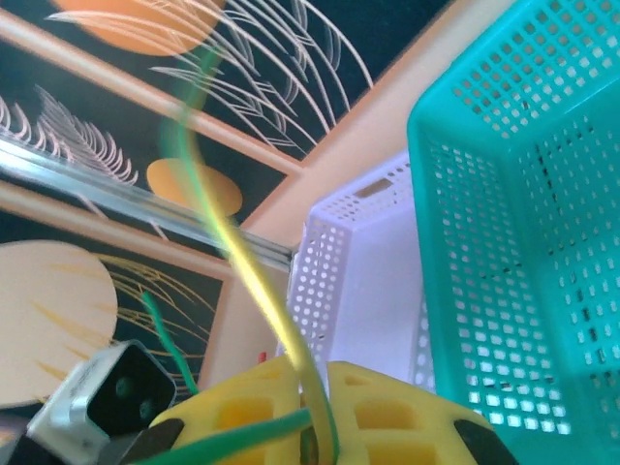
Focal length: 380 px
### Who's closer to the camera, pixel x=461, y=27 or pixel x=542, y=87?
Should be pixel x=542, y=87.

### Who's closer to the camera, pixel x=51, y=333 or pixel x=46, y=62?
Should be pixel x=46, y=62.

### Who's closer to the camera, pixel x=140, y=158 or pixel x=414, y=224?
Should be pixel x=414, y=224.

